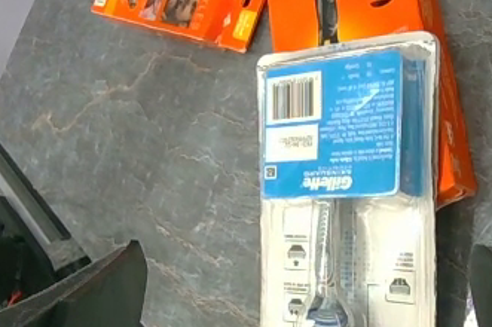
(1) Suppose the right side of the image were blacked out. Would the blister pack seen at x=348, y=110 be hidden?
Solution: Yes
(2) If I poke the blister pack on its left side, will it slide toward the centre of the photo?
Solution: No
